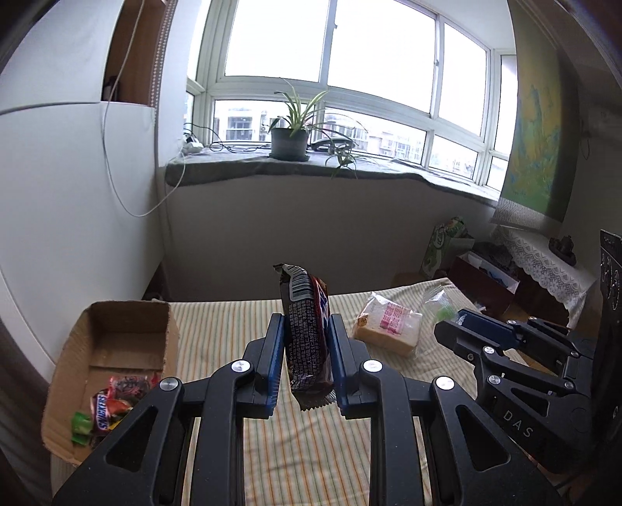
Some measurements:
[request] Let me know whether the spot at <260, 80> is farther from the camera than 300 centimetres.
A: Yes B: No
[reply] B
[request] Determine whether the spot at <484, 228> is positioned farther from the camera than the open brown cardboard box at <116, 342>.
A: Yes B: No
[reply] A
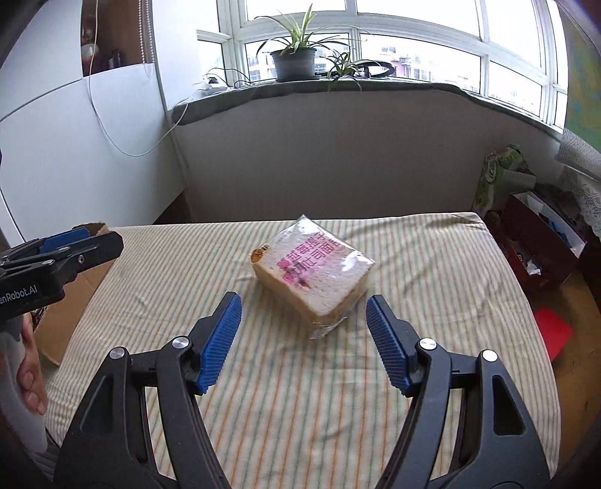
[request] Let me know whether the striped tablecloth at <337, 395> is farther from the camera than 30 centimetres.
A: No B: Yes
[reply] A
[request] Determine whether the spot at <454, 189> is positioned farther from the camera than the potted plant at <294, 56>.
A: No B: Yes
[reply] B
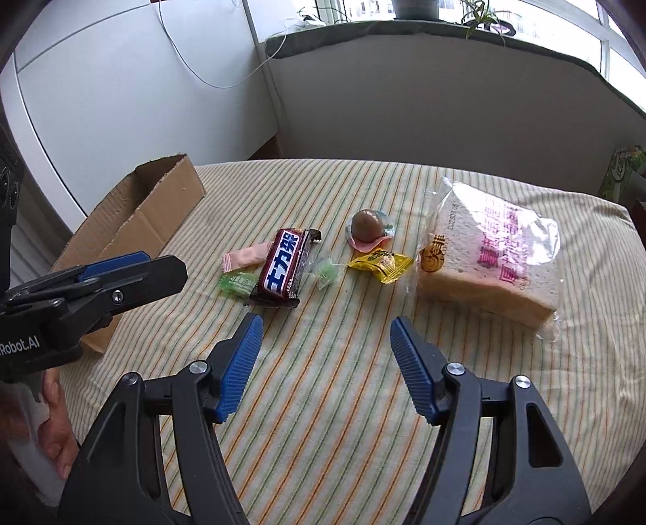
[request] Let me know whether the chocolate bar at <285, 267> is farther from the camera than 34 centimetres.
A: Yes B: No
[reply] B
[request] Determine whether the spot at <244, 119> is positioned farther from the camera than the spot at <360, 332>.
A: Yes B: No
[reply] A
